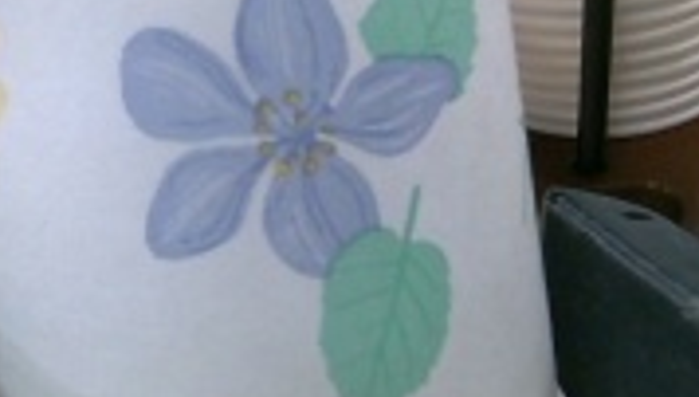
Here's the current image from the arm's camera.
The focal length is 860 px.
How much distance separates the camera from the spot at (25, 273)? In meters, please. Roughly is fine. About 0.06 meters.
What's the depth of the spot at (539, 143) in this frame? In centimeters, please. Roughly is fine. The camera is 24 centimeters from the spot at (539, 143).
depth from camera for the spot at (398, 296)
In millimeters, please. The depth is 60 millimeters.
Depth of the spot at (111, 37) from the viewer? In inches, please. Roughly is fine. Roughly 2 inches.
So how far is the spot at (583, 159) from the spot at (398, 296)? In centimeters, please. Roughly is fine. About 17 centimeters.
